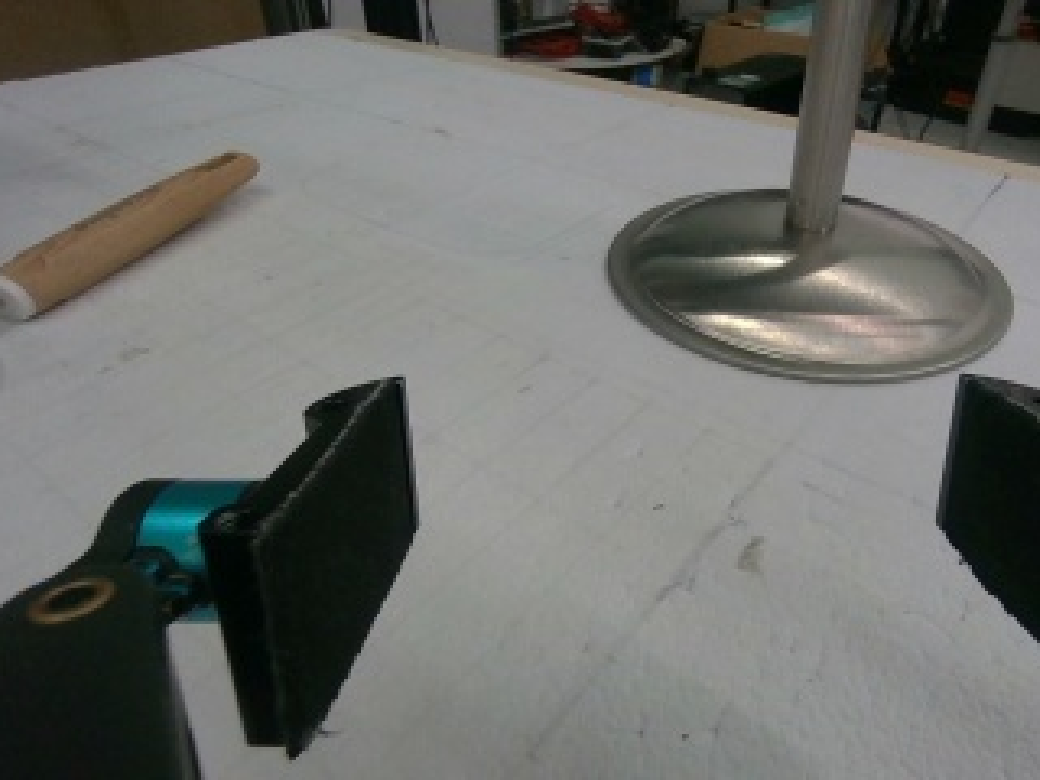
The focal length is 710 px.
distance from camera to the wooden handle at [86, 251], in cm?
Estimated at 25.2 cm.

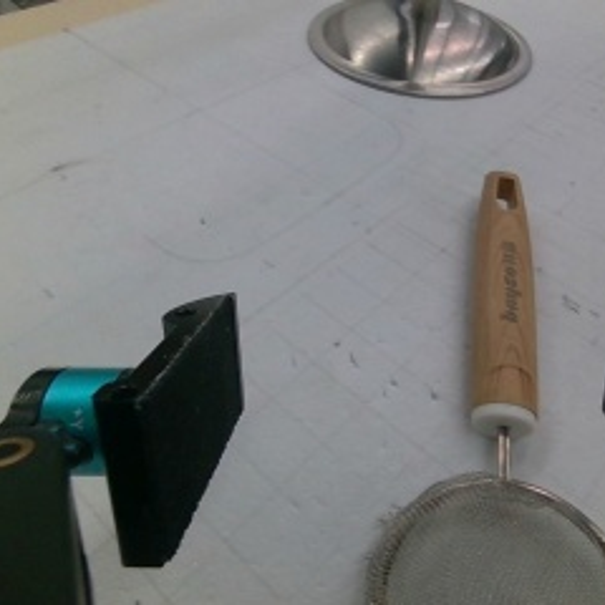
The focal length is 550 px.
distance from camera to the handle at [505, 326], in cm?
Estimated at 18.8 cm.

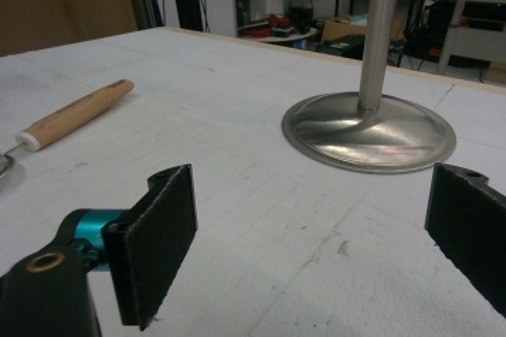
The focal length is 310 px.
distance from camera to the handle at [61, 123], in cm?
Estimated at 26.0 cm.

